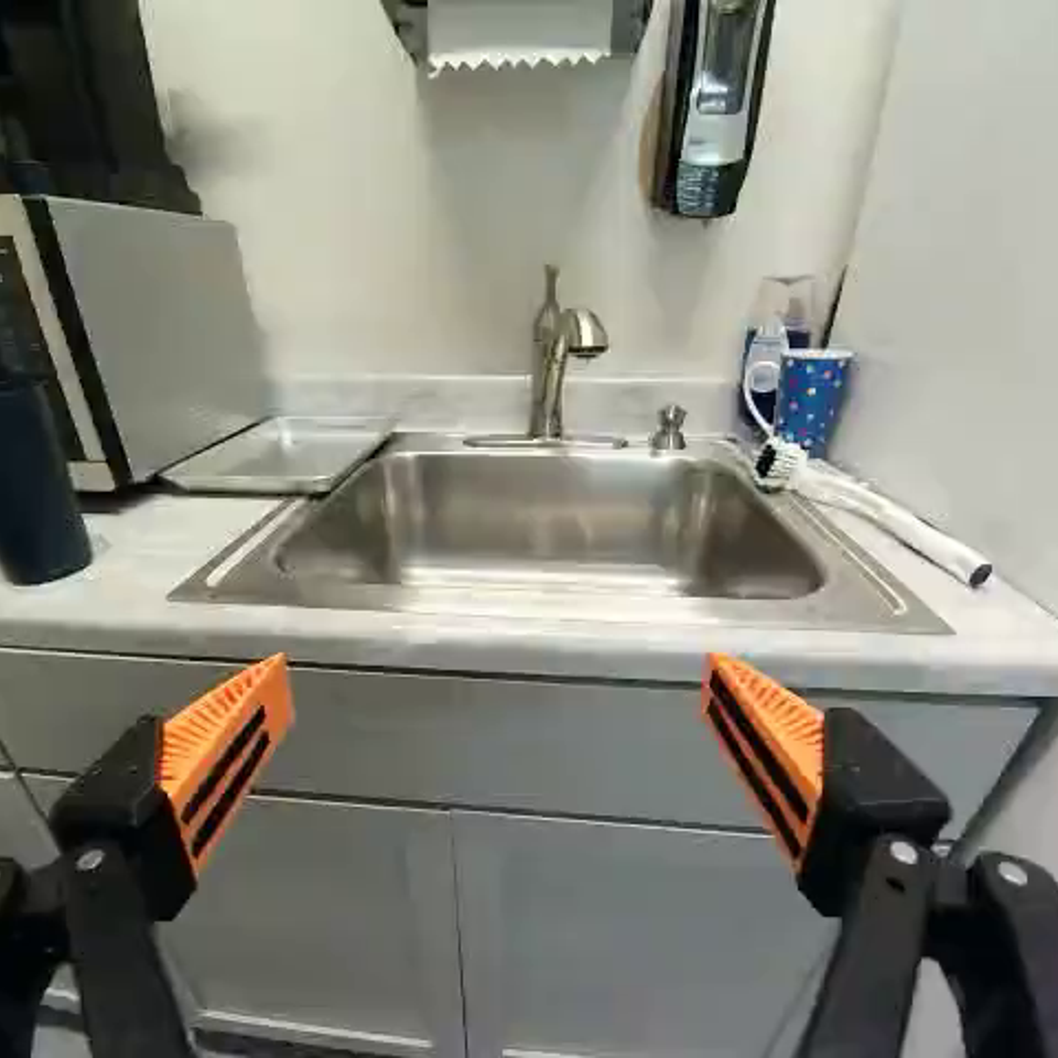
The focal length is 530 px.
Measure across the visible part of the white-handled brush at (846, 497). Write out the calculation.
Actual size ≈ 26.8 cm
Opposite edges: (760, 458), (994, 566)
Size in pixels = √((994 - 760)² + (566 - 458)²) = 258 px
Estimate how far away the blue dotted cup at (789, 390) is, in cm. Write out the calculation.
Actual size ≈ 14.5 cm
Opposite edges: (744, 377), (841, 406)
Size in pixels = √((841 - 744)² + (406 - 377)²) = 101 px
Depth = focal length · actual size / size in pixels = 530 · 14.5 / 101 = 76.1 cm
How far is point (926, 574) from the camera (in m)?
0.465
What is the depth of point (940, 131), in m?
0.551
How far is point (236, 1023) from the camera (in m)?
0.745
